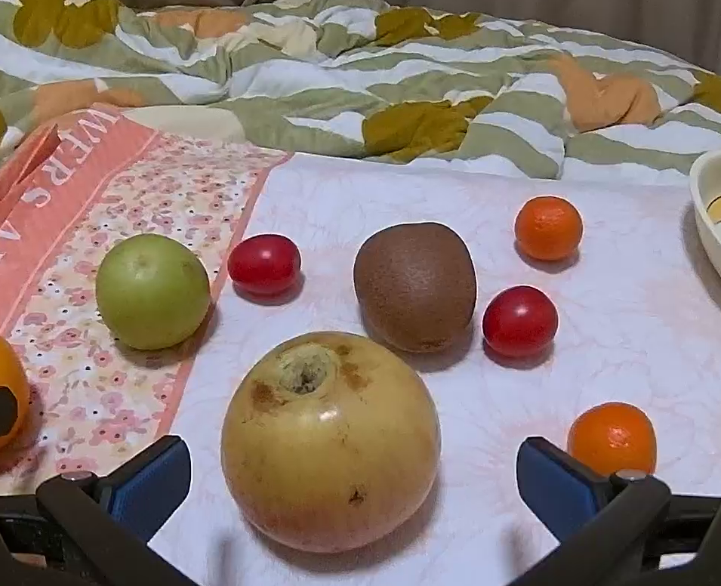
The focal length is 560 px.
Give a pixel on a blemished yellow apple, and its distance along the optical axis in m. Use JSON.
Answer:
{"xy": [330, 441], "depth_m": 0.152}

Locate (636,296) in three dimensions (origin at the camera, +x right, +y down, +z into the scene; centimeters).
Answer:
(14.6, 0.1, 27.2)

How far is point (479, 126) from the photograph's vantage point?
2.211 feet

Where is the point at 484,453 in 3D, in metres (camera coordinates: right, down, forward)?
(0.048, 0.062, 0.210)

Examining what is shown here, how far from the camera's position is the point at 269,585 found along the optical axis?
0.172 metres

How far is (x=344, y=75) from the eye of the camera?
0.905 m

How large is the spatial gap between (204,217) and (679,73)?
3.425 feet

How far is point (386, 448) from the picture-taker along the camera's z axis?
155mm

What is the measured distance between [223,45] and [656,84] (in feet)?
2.562

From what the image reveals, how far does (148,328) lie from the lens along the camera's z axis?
0.230m

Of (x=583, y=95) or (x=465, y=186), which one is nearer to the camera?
(x=465, y=186)

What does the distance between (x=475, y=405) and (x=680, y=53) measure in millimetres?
1526

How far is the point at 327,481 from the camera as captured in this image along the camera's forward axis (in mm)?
150

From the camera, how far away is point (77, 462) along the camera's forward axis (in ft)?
0.668

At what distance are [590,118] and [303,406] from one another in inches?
31.69

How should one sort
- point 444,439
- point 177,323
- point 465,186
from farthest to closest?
point 465,186 > point 177,323 > point 444,439

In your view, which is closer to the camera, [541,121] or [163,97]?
[541,121]

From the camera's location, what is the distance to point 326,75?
830mm
